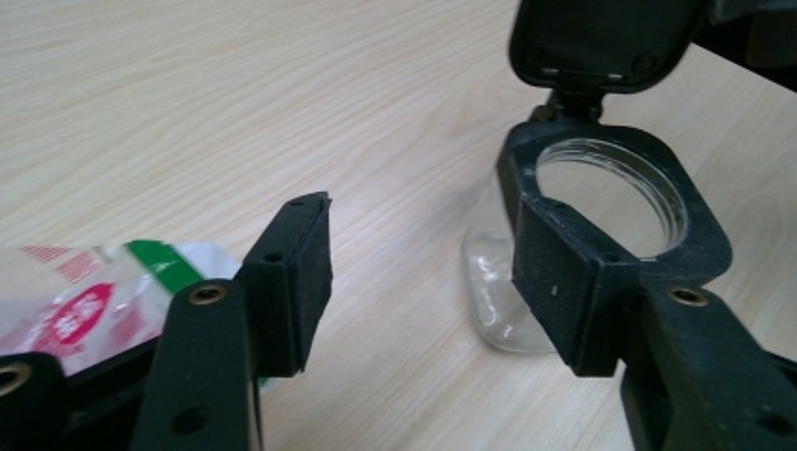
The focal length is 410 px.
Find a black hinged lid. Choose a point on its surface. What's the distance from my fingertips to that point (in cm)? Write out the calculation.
Where the fingertips would meet: pixel (435, 249), depth ~ 11.2 cm
Black hinged lid: pixel (604, 46), depth ~ 16.0 cm
Forward = object depth - fingertip depth = 16.0 - 11.2 = 4.8 cm
Right of the fingertips ~ 7.1 cm
Down from the fingertips ~ -7.7 cm
Total distance = sqrt(forward**2 + right**2 + down**2) = sqrt(4.8**2 + 7.1**2 + (-7.7)**2) = 11.5 cm
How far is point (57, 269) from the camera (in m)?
0.140
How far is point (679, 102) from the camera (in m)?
0.338
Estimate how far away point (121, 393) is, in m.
0.063
